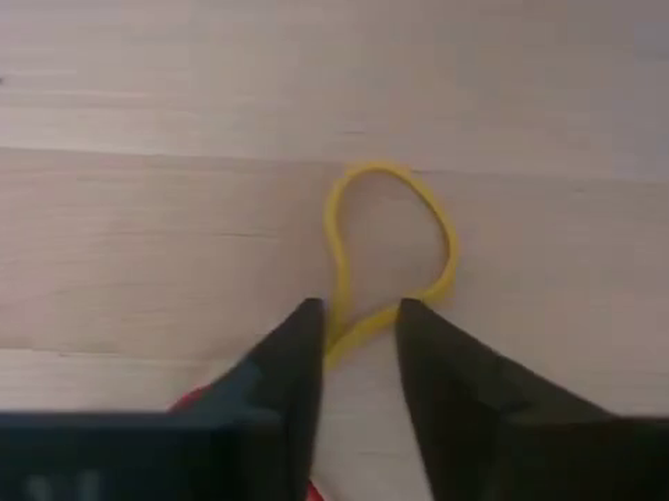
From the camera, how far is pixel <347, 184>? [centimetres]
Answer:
9.6 cm
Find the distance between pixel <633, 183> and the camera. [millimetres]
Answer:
101 mm
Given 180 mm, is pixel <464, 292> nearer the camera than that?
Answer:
Yes
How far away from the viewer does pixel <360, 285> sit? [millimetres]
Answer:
99 mm
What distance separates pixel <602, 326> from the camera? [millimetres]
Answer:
105 mm
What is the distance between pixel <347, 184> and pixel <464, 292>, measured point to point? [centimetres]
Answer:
3.5 cm
